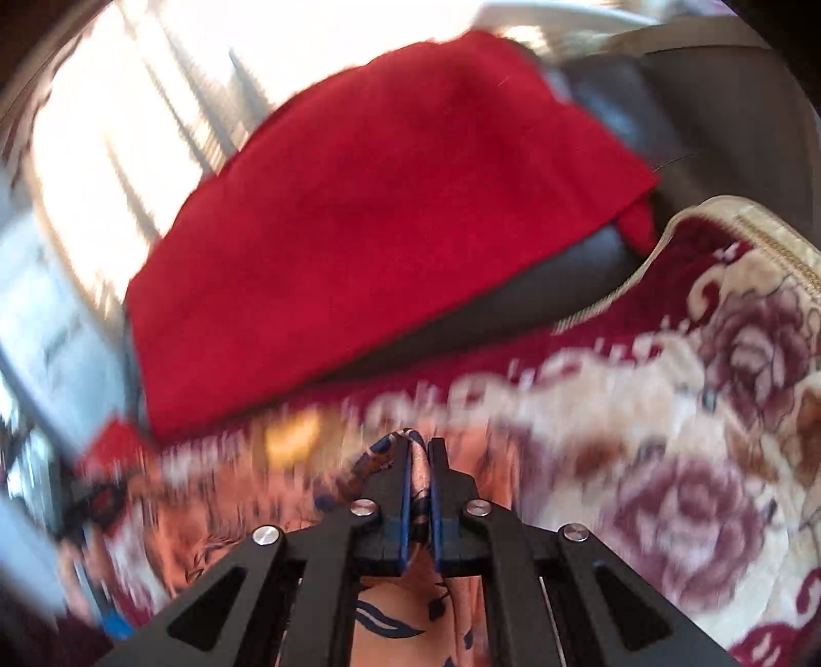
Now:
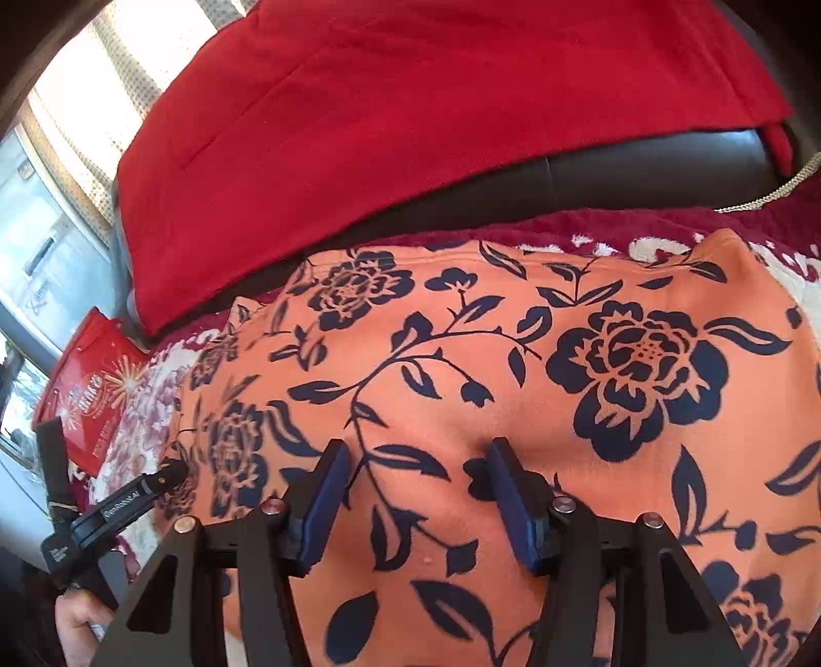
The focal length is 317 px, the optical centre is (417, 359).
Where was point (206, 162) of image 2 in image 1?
[198, 319]
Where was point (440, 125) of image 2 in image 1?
[340, 314]
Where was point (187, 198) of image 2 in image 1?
[186, 344]
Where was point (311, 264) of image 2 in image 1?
[267, 417]
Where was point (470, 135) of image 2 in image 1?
[357, 320]
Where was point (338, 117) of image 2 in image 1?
[281, 306]
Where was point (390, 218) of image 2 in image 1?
[317, 379]
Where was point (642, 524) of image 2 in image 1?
on the gripper
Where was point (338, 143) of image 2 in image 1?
[282, 326]
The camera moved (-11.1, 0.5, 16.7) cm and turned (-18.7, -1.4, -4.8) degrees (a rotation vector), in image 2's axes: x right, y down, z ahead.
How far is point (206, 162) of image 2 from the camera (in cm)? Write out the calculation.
Match in image 1: (198, 319)
Lens distortion: too large to triangulate
Depth: about 32.3 cm
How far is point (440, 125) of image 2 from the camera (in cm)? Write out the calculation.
Match in image 1: (340, 314)
Lens distortion: too large to triangulate
Depth: about 23.7 cm
